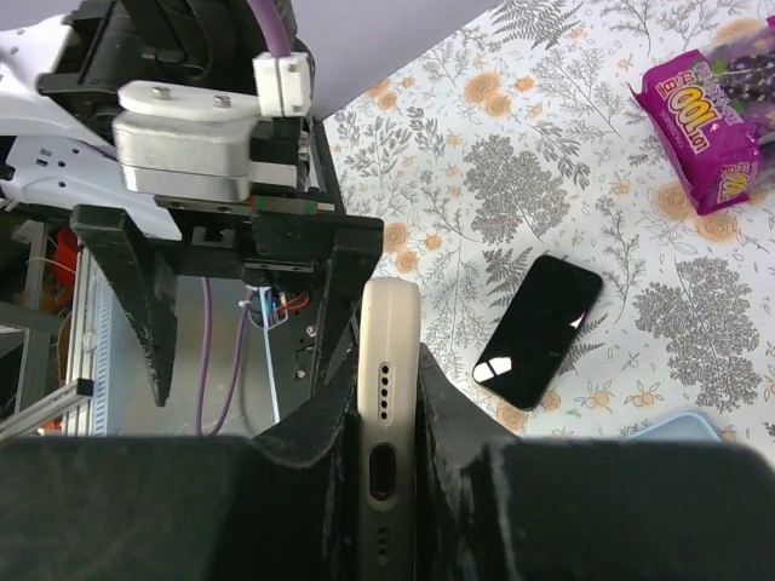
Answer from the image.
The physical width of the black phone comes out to 6.9 centimeters.
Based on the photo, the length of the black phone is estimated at 14.5 centimeters.
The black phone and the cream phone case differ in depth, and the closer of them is the cream phone case.
